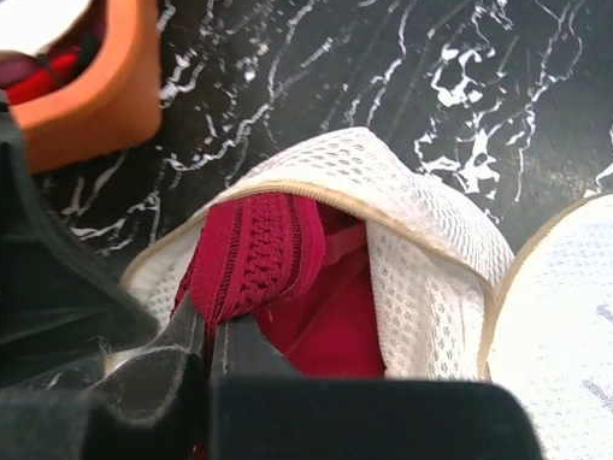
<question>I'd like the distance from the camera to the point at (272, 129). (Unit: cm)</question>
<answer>35.0</answer>
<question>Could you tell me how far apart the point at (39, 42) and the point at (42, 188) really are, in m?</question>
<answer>0.118</answer>
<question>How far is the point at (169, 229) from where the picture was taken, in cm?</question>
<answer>34.4</answer>
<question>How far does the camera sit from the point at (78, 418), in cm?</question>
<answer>3.2</answer>
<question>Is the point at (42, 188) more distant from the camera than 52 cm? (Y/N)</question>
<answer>N</answer>
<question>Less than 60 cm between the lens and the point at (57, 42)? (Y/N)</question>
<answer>Y</answer>
